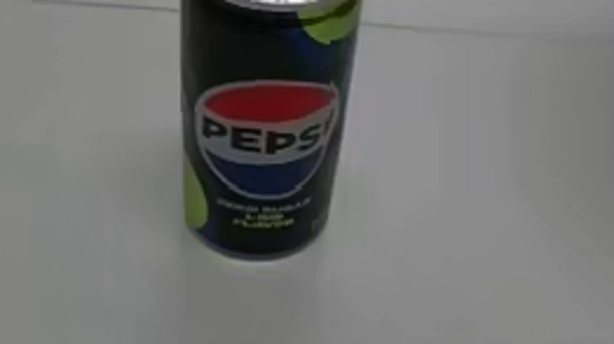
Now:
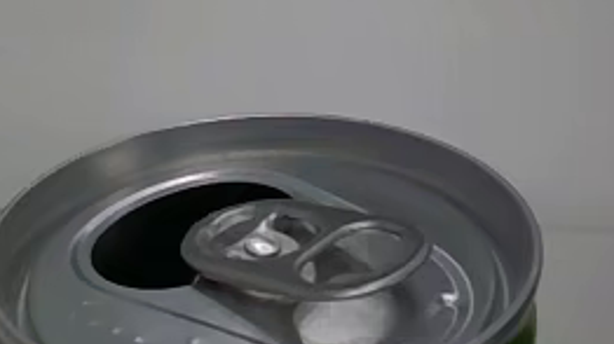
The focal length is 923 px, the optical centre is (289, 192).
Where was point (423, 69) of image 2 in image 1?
out of view
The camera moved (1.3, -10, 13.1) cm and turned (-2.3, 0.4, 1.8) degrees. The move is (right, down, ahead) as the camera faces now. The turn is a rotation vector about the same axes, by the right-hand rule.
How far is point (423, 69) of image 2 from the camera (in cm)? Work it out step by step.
Same point in image 1: out of view, so can't triangulate
Depth ~ 32.5 cm
